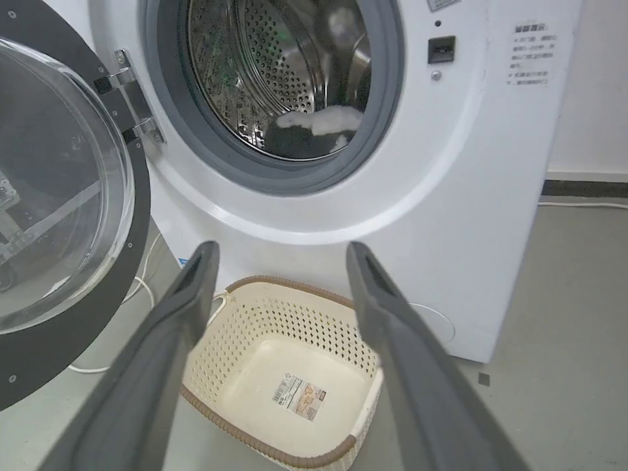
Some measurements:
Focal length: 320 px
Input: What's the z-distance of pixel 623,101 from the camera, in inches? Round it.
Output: 27in
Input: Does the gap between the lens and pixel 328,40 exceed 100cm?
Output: nope
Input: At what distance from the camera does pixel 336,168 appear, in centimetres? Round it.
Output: 41cm
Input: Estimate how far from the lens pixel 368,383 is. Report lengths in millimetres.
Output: 546mm
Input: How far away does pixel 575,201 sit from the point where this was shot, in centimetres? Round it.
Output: 82cm
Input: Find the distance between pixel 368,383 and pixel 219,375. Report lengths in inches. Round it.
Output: 10in
